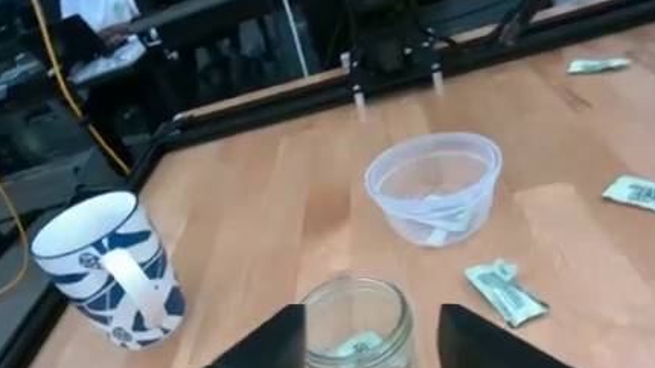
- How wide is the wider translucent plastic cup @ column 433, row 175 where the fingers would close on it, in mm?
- about 93 millimeters
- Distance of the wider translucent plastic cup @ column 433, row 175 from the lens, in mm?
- about 432 millimeters
